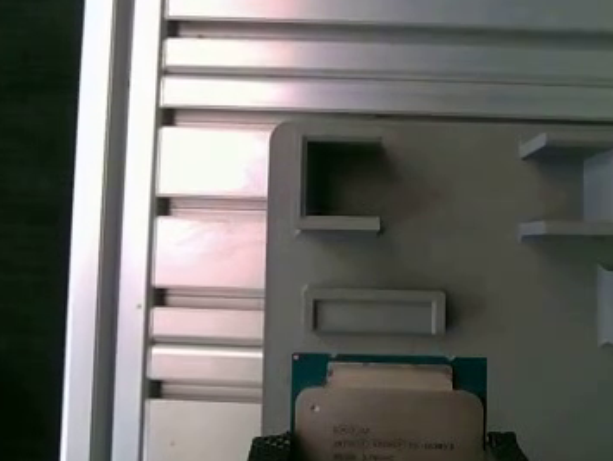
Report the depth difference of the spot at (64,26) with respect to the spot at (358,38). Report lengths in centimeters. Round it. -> 89
